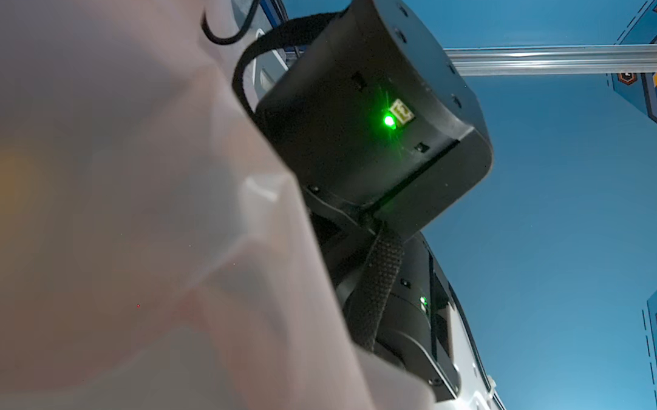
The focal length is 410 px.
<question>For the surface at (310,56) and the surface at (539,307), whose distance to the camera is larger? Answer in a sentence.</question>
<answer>The surface at (539,307) is further away.</answer>
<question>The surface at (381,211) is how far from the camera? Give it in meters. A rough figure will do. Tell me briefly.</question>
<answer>Estimated at 0.15m.</answer>
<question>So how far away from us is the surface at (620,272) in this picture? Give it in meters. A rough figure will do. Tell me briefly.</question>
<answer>Estimated at 0.75m.</answer>
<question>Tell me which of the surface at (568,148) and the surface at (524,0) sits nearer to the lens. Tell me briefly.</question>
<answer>Looks like the surface at (524,0).</answer>
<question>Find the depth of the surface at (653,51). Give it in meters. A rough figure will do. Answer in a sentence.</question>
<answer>It's roughly 0.78m from the lens.</answer>
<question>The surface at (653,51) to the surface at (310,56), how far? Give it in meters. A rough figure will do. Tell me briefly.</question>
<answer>~1.02m</answer>
